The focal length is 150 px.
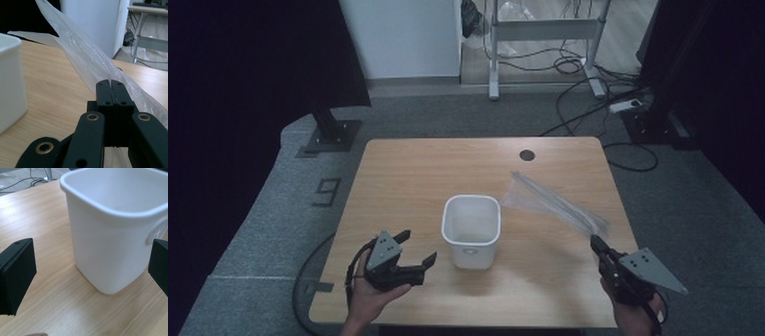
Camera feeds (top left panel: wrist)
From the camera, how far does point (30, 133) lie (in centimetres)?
29.5

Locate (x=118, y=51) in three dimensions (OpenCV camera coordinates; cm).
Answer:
(52.2, -48.8, 225.0)

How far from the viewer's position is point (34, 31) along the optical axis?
66.83 inches

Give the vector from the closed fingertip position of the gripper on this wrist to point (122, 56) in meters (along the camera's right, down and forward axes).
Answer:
(0.538, -0.408, 2.061)

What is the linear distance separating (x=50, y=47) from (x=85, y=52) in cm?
57.6

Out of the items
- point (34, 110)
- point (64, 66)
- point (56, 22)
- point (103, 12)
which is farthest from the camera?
point (103, 12)

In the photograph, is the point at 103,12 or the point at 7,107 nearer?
the point at 7,107

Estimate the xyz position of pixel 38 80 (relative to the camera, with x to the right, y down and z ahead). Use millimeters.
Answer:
(-130, -9, 453)

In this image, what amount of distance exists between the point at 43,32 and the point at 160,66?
1.516m

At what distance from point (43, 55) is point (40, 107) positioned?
1.014ft

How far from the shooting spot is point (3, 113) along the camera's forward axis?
276 mm

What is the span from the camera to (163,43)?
1698 mm

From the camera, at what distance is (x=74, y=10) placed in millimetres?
1820

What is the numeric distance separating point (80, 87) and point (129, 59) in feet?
6.024

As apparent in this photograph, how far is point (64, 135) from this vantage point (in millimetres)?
292

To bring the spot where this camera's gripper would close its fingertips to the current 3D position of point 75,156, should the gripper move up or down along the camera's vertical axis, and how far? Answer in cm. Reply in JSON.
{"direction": "down", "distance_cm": 1.6}

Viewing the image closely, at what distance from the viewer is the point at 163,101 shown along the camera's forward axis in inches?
15.32

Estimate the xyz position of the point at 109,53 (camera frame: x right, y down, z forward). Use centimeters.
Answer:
(33.7, -39.9, 197.7)

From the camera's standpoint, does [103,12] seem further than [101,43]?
No

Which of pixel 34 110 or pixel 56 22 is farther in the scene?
pixel 34 110

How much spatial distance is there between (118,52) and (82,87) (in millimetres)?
1968

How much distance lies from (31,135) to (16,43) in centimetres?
16.7

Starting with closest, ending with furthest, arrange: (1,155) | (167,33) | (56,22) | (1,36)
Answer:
1. (56,22)
2. (1,155)
3. (1,36)
4. (167,33)

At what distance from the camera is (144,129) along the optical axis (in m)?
0.059

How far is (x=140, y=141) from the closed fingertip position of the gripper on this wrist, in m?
0.055

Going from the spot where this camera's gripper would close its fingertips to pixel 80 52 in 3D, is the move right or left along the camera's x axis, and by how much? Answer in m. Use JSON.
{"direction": "left", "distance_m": 0.021}

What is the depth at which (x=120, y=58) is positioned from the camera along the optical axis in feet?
6.912
